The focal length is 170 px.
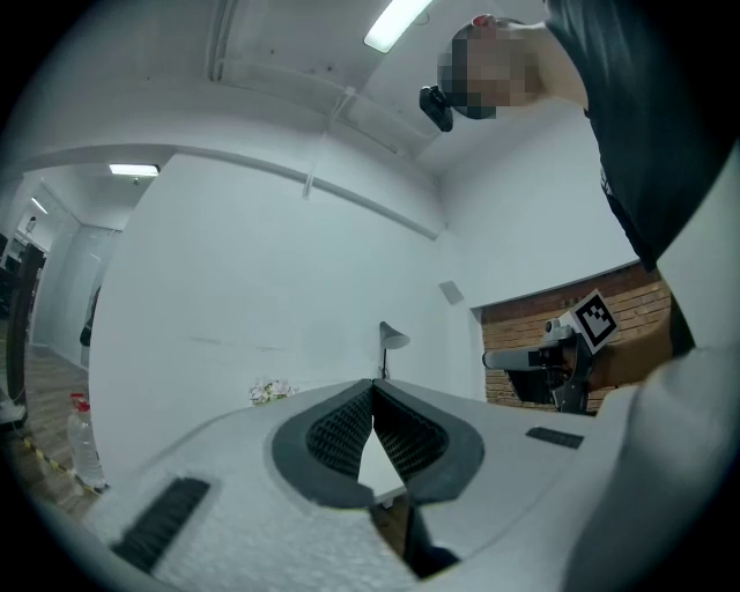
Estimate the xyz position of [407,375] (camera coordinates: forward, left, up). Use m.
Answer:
(1.070, -0.246, -0.535)

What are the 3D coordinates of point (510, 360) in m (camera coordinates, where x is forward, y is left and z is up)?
(0.175, -0.174, -0.083)

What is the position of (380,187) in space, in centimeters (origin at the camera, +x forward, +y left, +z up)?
(139.7, -9.6, 93.0)

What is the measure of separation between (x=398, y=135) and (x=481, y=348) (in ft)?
8.25

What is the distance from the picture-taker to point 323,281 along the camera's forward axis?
3.155 feet

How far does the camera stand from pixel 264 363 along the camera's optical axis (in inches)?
27.44

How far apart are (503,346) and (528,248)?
2.557 ft

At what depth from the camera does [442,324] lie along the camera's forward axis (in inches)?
54.36

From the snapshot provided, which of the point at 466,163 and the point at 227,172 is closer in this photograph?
the point at 227,172

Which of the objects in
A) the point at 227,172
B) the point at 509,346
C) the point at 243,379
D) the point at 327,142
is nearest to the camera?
the point at 243,379

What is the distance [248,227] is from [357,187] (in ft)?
2.82

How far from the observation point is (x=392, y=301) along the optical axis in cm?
117.6

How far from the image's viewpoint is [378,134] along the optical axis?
164.0 centimetres

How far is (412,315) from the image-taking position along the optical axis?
1.23m

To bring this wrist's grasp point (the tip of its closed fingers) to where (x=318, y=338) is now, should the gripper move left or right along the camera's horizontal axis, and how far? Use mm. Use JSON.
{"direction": "left", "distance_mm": 272}

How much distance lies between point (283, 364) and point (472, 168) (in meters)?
2.54

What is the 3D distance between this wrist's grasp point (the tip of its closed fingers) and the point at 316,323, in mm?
826

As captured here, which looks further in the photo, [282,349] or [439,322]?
[439,322]

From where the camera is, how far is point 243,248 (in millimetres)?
778

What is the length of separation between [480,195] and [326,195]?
1494mm

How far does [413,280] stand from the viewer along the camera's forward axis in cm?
134.2

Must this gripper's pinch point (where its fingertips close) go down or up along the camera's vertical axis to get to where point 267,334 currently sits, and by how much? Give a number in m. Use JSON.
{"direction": "down", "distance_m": 0.140}

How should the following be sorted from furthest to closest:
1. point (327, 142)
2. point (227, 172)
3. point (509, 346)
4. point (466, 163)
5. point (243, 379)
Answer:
point (466, 163), point (327, 142), point (509, 346), point (227, 172), point (243, 379)

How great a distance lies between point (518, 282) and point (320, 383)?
1461 millimetres

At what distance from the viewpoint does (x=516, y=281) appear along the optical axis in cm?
107.7

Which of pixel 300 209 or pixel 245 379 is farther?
pixel 300 209

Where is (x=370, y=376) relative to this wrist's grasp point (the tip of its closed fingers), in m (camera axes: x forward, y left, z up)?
(0.832, 0.005, -0.420)
